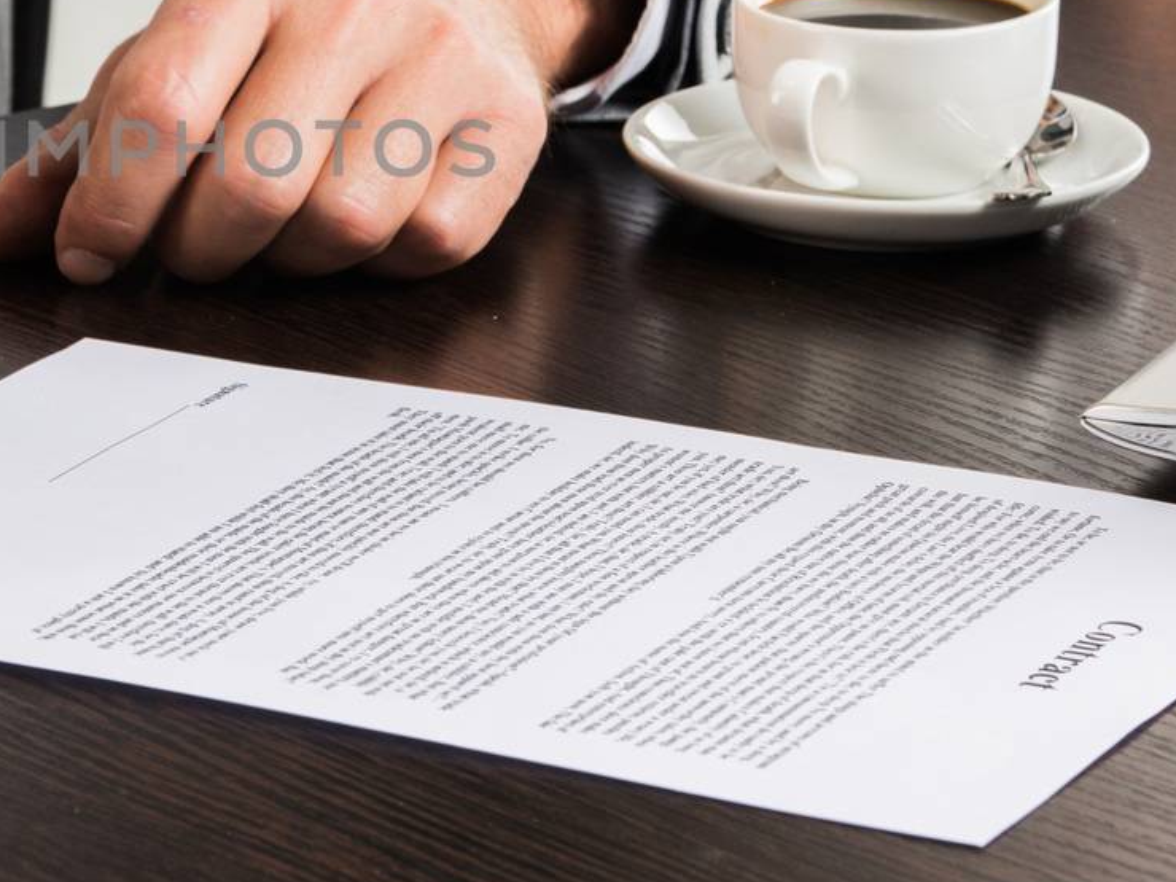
[request] What's your best estimate of how long the white saucer is? (Unit: m) A rough figure will do.
[reply] 0.12 meters.
[request] which one closer to camera, the white contract document or the white coffee cup?
[reply] The white contract document.
[request] Report the depth value at the white saucer. (Unit: m) A rough figure will do.
[reply] 0.95 meters.
